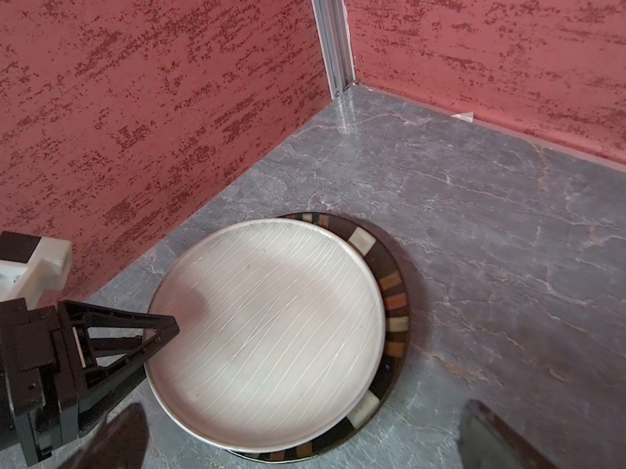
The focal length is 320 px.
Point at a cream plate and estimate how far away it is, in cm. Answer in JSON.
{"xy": [264, 372], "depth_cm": 27.4}
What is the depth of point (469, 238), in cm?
31.4
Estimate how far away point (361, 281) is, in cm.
28.6
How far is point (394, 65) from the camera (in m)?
0.48
